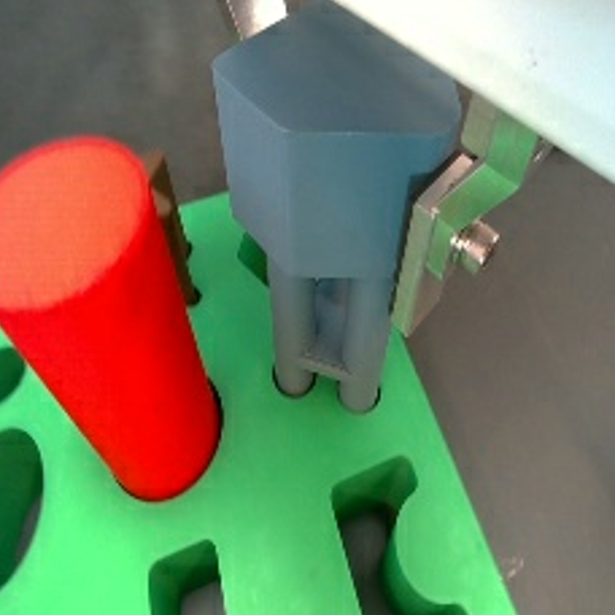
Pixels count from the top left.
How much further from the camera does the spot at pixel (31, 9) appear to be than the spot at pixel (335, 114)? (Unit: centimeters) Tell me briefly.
About 17.5 cm further away.
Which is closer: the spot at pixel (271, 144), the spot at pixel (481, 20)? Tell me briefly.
Looks like the spot at pixel (481, 20).
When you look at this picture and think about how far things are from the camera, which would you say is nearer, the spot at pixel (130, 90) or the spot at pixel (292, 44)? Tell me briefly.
The spot at pixel (292, 44), it seems.
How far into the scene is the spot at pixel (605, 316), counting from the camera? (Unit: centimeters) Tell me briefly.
Somewhere near 28.2 cm.
